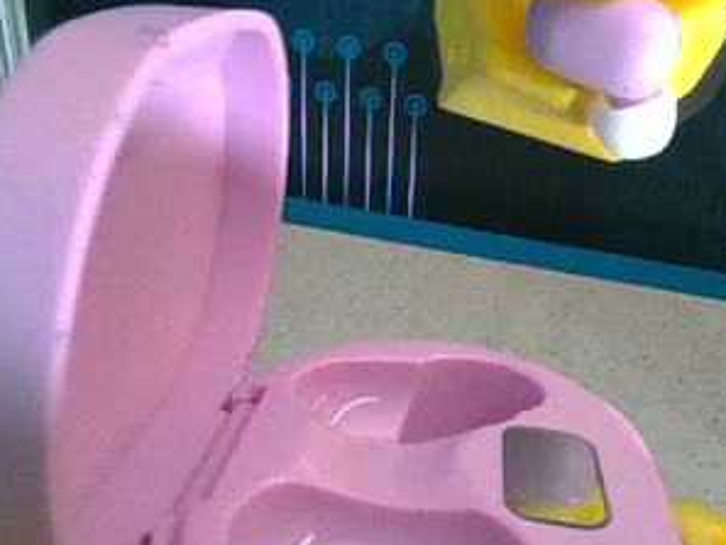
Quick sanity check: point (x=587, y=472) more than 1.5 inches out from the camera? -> yep
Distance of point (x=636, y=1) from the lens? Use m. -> about 0.121 metres
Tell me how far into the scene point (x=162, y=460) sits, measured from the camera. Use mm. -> about 88 millimetres
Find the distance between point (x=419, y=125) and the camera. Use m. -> about 0.724 metres
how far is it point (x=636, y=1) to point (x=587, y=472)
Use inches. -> about 2.6 inches
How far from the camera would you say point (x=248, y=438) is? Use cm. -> about 8.8 centimetres
